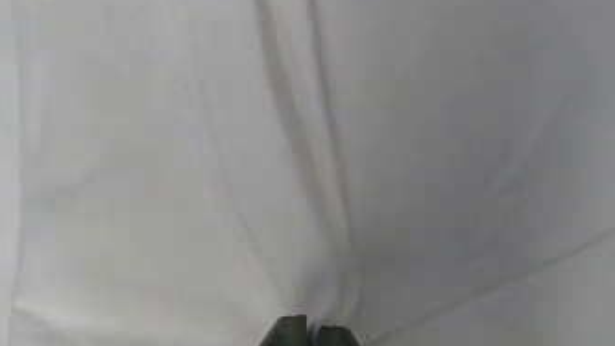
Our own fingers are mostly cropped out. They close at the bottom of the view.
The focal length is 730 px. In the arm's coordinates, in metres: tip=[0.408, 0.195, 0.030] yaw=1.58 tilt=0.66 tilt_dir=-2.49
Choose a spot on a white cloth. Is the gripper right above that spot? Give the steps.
White cloth: at (532, 98)
Where the gripper would land: (328, 326)
Offset right in the image ≈ 0.037 m
Offset up in the image ≈ 0.051 m
Image right, in the arm's axes = (cos(yaw), sin(yaw)) = (cos(1.58), sin(1.58)) = (-0.009, 1.000)
Image up, in the arm's axes = (-sin(yaw), cos(yaw)) = (-1.000, -0.009)
Move = offset right × image right + offset up × image up = 0.037 × (-0.009, 1.000) + 0.051 × (-1.000, -0.009) = (-0.051, 0.037) m
Goal = tip + move = (0.408, 0.195) + (-0.051, 0.037) = (0.357, 0.232) m
Length of the move = √((-0.051)² + 0.037²) = 0.063 m
Lined up (within 0.02 m)? 0.063 ≥ 0.02, so no
